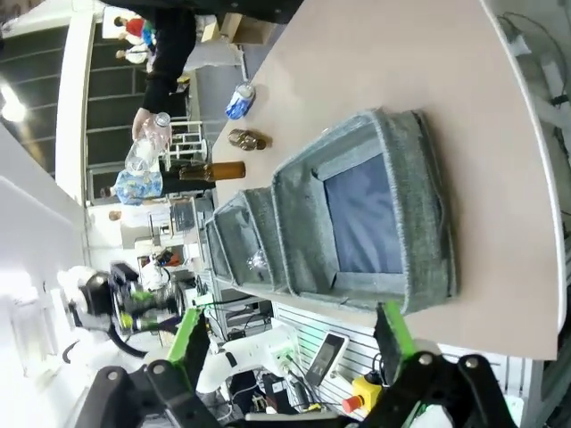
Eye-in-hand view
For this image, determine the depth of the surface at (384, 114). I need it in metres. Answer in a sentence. Relative to the camera, the surface at (384, 114) sits at a depth of 0.31 metres.
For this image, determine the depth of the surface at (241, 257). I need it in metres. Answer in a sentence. Relative to the camera, the surface at (241, 257) sits at a depth of 0.89 metres.
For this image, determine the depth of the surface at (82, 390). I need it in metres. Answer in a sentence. Relative to the camera, the surface at (82, 390) sits at a depth of 3.22 metres.
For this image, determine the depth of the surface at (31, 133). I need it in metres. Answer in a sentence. Relative to the camera, the surface at (31, 133) sits at a depth of 4.49 metres.
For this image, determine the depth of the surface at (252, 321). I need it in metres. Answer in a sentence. Relative to the camera, the surface at (252, 321) sits at a depth of 2.73 metres.
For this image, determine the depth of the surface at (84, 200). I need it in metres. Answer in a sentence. Relative to the camera, the surface at (84, 200) sits at a depth of 5.33 metres.
